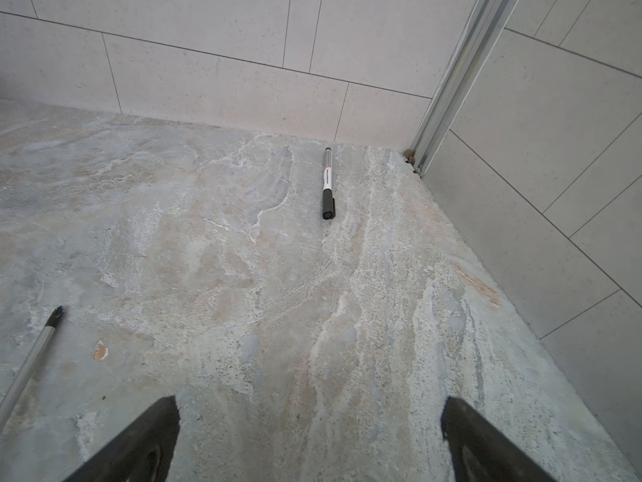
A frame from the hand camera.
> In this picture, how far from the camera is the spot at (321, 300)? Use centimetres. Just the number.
21.4
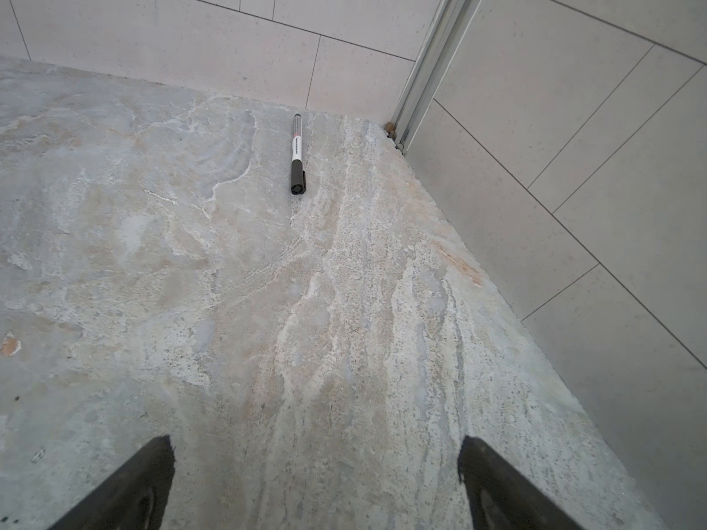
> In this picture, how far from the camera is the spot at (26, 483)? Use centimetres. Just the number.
9.8
